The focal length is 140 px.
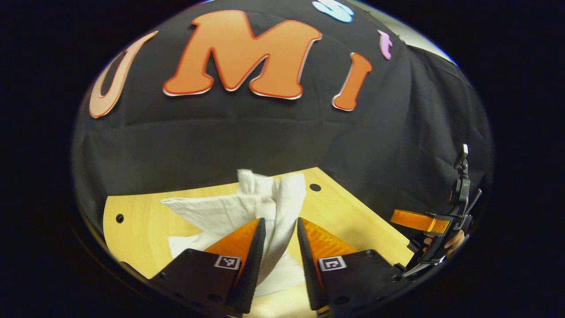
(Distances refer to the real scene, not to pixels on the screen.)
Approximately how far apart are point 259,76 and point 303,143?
14.68 inches

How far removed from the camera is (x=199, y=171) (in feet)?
1.492

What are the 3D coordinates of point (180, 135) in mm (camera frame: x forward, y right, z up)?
(327, -298, 84)

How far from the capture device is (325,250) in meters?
0.078

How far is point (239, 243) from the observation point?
88 millimetres

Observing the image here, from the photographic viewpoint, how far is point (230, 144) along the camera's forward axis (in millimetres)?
438

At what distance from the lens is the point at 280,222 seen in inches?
5.69

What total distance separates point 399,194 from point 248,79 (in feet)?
2.923

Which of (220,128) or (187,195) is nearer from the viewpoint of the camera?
(220,128)

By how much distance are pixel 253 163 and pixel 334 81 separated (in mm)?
489

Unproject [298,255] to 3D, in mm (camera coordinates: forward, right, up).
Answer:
(302, 45, -301)

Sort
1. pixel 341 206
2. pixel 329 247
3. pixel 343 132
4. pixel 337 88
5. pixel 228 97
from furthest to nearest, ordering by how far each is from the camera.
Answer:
pixel 343 132
pixel 341 206
pixel 337 88
pixel 228 97
pixel 329 247

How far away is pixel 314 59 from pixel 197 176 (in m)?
0.622

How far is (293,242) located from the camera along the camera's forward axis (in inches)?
13.50

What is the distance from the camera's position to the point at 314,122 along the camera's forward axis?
0.537 m

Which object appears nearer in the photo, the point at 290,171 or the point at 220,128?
the point at 220,128

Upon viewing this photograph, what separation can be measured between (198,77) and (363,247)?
2.685 ft

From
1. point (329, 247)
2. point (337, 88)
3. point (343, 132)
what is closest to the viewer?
point (329, 247)

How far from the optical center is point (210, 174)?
1.605ft

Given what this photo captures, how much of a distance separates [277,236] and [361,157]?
2.499 ft

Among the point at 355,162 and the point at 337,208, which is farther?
the point at 355,162

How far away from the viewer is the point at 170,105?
0.248 meters

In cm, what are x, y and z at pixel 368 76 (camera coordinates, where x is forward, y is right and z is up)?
(45.3, 41.4, 45.7)
